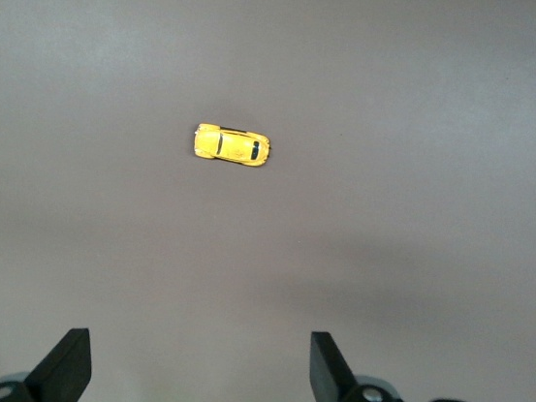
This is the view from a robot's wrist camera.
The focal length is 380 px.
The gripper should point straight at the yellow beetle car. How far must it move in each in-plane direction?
Right by 3.3 centimeters / up by 9.4 centimeters.

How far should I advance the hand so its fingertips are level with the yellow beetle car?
36.3 centimeters.

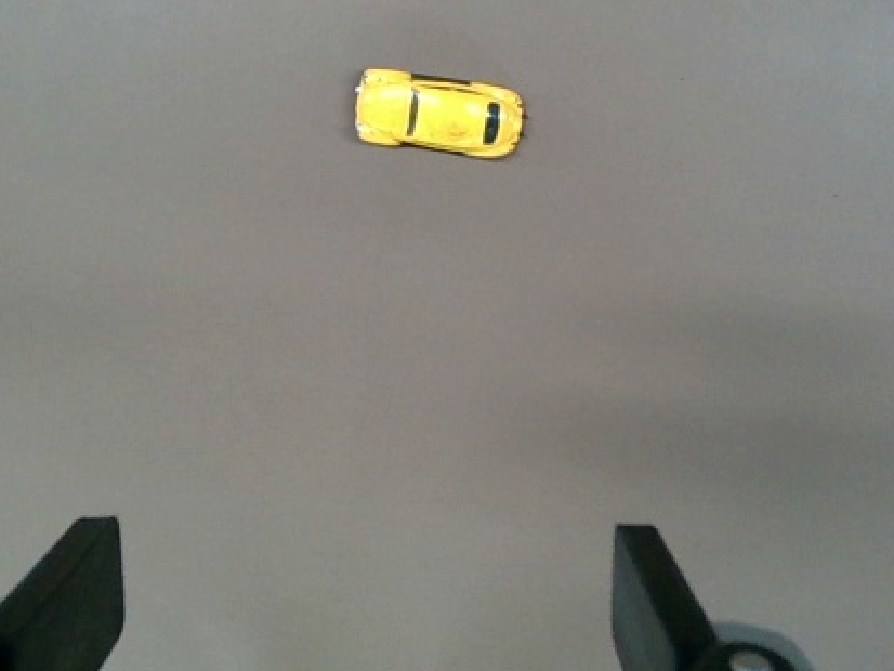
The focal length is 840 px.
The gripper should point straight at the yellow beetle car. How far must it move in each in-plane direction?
Right by 4.2 centimeters / up by 9.0 centimeters.

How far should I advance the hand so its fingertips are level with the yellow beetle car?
36.5 centimeters.

